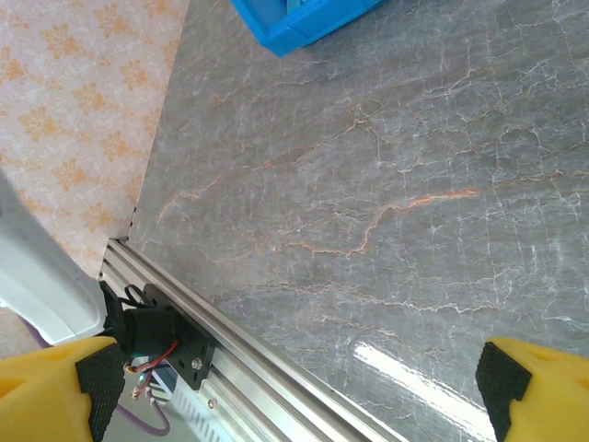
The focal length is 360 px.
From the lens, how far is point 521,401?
0.076m

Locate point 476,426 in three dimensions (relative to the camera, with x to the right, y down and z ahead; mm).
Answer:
(119, 140, 239)

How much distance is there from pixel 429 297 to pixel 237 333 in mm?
233

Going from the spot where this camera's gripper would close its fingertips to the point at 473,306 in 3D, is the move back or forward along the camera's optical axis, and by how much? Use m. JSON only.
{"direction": "forward", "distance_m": 0.158}

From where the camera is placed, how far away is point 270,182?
0.418 meters

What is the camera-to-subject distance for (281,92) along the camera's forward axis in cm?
43.0

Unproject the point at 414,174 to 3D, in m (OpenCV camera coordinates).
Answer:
(0.096, -0.036, 0.297)

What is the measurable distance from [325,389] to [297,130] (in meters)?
0.265

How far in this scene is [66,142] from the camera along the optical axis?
0.633m

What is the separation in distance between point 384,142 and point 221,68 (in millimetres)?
322

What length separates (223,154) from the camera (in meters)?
0.492

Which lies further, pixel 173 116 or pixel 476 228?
pixel 173 116

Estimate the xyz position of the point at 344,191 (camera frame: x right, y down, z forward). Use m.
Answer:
(0.044, -0.026, 0.343)

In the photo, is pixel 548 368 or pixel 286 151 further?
pixel 286 151

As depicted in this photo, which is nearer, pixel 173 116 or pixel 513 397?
pixel 513 397

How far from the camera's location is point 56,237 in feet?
2.151

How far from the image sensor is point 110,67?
653mm

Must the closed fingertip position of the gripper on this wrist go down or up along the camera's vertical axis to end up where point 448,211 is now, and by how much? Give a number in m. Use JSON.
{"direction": "up", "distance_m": 0.040}

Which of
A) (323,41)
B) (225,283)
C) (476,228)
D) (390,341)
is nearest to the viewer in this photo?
(476,228)

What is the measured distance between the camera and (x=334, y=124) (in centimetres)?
36.5

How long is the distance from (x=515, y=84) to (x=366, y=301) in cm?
20.1

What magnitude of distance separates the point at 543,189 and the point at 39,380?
0.272 metres

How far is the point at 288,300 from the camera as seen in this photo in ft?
1.215

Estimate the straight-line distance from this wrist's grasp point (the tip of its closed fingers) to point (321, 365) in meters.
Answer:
0.258

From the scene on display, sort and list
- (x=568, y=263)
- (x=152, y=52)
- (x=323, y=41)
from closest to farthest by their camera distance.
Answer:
1. (x=568, y=263)
2. (x=323, y=41)
3. (x=152, y=52)

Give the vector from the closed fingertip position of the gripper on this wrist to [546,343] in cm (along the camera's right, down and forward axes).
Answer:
(15.3, 4.2, 12.7)

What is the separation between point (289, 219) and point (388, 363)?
173 mm
